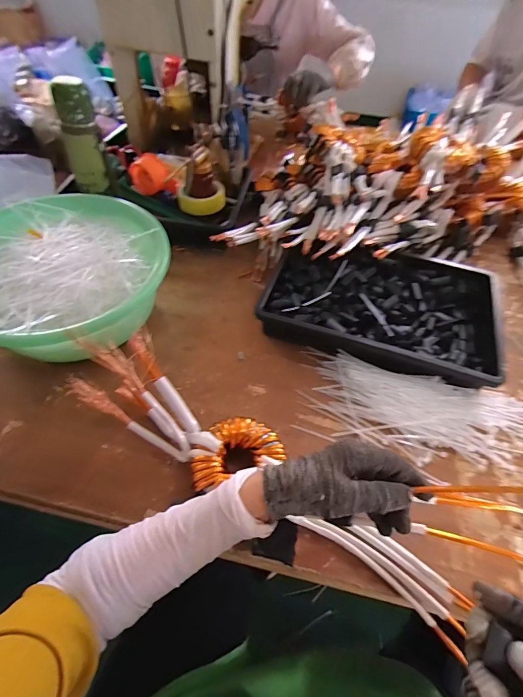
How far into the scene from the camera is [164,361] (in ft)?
1.76

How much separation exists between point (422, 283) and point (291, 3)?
1012 mm

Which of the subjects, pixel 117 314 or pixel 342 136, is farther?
pixel 342 136

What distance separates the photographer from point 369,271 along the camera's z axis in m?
0.64

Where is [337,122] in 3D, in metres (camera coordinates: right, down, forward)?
(0.170, -0.507, 0.791)

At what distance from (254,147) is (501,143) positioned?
0.60m

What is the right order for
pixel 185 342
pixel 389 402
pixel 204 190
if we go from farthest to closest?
pixel 204 190 > pixel 185 342 > pixel 389 402

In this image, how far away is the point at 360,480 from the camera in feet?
1.00

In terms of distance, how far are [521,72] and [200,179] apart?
1159 mm

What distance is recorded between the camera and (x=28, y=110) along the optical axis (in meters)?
0.85

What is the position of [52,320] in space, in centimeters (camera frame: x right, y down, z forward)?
(-28.7, -3.9, 48.4)

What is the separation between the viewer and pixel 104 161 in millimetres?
660

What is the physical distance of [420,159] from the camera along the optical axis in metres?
0.65

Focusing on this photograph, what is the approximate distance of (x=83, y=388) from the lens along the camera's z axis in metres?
0.44

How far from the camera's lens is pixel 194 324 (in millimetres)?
604

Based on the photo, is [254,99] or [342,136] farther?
[254,99]

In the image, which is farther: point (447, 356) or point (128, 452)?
point (447, 356)

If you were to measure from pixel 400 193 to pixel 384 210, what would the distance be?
0.137 feet

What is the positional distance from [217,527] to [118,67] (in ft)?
3.10

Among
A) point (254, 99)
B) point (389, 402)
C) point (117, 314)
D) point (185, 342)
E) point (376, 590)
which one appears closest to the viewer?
point (376, 590)

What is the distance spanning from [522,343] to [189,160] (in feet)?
2.21

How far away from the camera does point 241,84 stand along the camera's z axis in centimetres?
82.7

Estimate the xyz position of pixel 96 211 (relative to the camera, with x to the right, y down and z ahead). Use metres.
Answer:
(-0.285, -0.237, 0.611)
